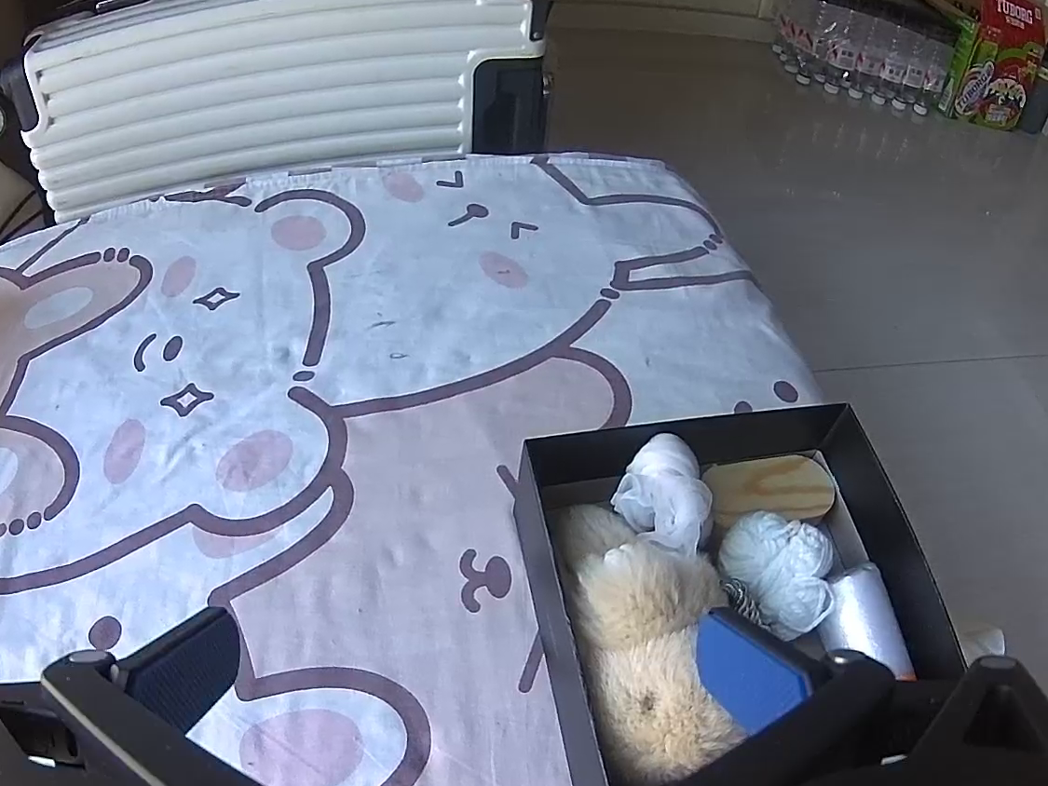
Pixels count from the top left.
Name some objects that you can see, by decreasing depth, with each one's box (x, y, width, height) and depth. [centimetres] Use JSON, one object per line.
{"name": "wooden block", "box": [702, 455, 135, 74], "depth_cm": 37.8}
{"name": "white cylindrical roll", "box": [817, 563, 99, 117], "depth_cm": 31.7}

